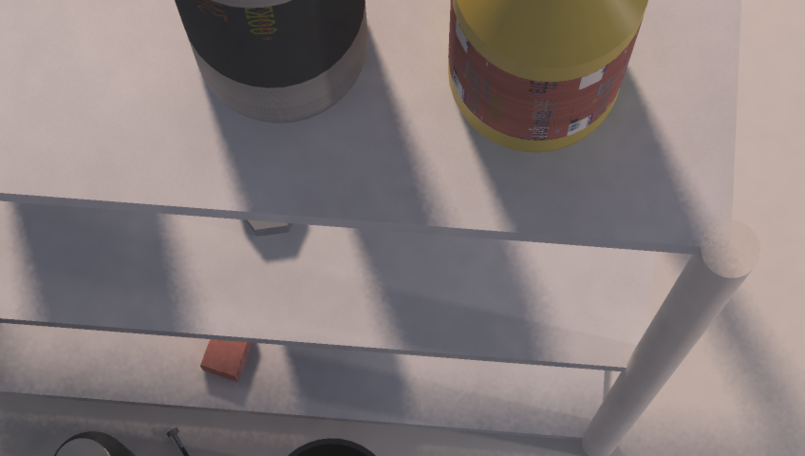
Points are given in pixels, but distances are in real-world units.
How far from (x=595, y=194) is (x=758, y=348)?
1.723ft

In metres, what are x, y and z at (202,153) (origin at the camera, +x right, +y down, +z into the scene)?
(-0.068, -0.025, 0.672)

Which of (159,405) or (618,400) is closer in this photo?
(618,400)

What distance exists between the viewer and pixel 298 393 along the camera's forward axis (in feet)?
3.77

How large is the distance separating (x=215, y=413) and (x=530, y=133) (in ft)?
1.81

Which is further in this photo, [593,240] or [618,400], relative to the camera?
[618,400]

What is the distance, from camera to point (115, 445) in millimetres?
1080

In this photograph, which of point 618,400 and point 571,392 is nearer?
point 618,400

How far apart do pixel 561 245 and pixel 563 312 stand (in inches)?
1.23

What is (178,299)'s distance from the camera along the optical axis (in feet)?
2.99

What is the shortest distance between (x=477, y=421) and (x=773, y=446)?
17.4 centimetres

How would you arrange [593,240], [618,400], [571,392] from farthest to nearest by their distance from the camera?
1. [571,392]
2. [618,400]
3. [593,240]

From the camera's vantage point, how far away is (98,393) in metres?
1.15

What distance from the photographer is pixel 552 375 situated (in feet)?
3.78

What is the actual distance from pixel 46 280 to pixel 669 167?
35.7 centimetres

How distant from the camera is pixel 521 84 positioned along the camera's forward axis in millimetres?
601

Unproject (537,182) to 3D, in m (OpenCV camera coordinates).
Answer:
(0.046, -0.015, 0.669)

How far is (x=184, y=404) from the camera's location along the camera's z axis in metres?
1.15

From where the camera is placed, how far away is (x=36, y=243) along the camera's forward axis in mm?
919

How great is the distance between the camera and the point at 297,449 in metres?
1.05

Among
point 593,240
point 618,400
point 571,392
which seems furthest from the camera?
point 571,392

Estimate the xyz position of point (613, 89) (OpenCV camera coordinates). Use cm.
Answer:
(6.8, -4.5, 63.9)

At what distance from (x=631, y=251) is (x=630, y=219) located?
252 millimetres
